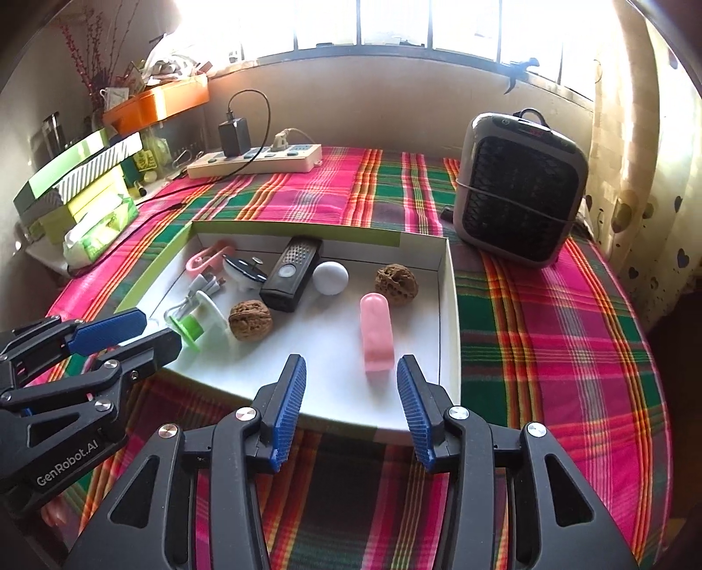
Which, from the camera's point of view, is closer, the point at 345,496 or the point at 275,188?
the point at 345,496

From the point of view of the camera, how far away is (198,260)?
0.698 feet

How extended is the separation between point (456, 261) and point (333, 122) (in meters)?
0.437

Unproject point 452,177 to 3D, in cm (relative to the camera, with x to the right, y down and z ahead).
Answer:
(16.0, -18.0, 36.8)

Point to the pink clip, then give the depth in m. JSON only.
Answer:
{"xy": [376, 340], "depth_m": 0.150}

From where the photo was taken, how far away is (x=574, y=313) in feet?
0.605

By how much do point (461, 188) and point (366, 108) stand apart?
37.2 cm

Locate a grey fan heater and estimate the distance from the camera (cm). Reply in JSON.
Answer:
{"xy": [520, 189], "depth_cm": 17.6}

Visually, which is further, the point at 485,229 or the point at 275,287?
the point at 485,229

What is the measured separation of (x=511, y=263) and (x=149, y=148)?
0.686 m

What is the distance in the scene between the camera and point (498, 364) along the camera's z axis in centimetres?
15.9

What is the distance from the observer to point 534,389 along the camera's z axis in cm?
14.3

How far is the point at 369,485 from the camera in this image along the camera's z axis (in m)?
0.115

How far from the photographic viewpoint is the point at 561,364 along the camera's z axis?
15.3cm

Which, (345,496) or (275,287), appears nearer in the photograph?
(345,496)

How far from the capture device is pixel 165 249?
19.9cm

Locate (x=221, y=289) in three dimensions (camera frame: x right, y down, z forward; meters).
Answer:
(-0.108, -0.004, 0.210)

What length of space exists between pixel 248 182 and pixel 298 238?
0.229 metres

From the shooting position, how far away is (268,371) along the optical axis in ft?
0.528
